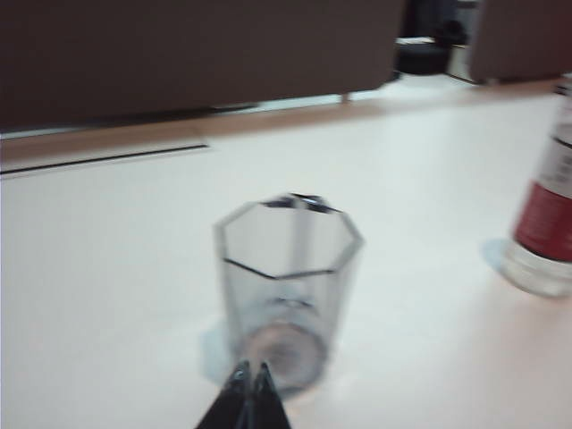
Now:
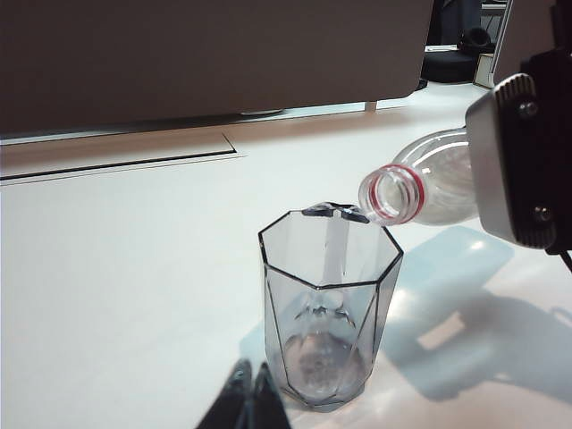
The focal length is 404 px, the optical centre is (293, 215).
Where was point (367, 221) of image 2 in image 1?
[331, 211]
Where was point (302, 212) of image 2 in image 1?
[267, 204]
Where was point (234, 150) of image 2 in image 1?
[206, 144]
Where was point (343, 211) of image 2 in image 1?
[307, 202]
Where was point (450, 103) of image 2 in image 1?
[423, 94]
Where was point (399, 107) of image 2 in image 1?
[372, 99]
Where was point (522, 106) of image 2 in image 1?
moved
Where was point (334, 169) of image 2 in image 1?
[306, 161]
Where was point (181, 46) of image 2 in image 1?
[150, 38]
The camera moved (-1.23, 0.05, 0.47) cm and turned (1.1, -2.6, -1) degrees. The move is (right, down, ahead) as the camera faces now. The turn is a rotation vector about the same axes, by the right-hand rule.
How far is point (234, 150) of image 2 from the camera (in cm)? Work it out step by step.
In image 1: (206, 144)
Lens distortion: small
With the camera's turn undone = (206, 144) rotated by (-1.1, 2.6, 1) degrees = (226, 151)
Disparity in x = 226 − 234 = -8 px, too small to triangulate
Depth ≈ 62.2 cm
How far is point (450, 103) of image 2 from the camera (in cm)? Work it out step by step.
In image 1: (423, 94)
Lens distortion: small
With the camera's turn undone = (423, 94) rotated by (-1.1, 2.6, 1) degrees = (445, 103)
Disparity in x = 445 − 450 = -5 px, too small to triangulate
Depth ≈ 88.1 cm
